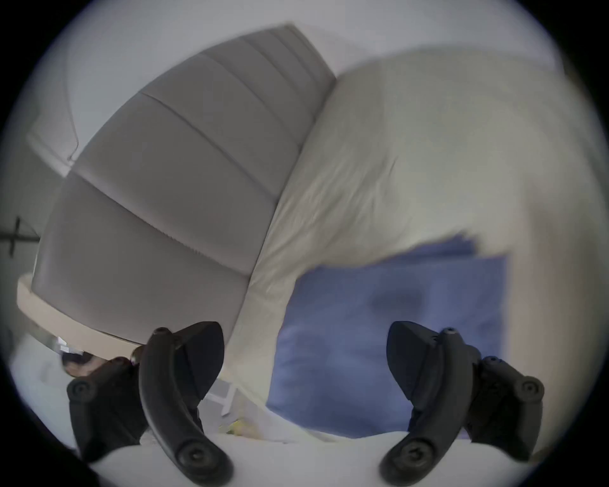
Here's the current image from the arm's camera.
### What is the distance between the camera and the spot at 308,364? Round it. Reply in plain English.
It's about 19 centimetres away.

### What's the camera's distance to the spot at 360,353? Round it. Reply in plain English.
Maybe 16 centimetres.

### How far do you reckon the spot at 308,364 is from the spot at 283,327? Round it. Reply in plain English.
About 6 centimetres apart.

### What's the straight distance from the spot at 446,238 over to the spot at 256,139? Round it. Reply in plain English.
It's about 33 centimetres.

### Which one is deeper in the image, the spot at 310,334 or the spot at 446,238? Reply in plain English.
The more distant is the spot at 310,334.

### I want to know how far the spot at 252,300 is from the camera. Round it. Reply in plain English.
I'd estimate 30 centimetres.

### How far away from the viewer does the spot at 283,327 sit? Round it. Reply in plain English.
Somewhere near 23 centimetres.

### The spot at 256,139: less than 60 centimetres from camera? True or false?
true

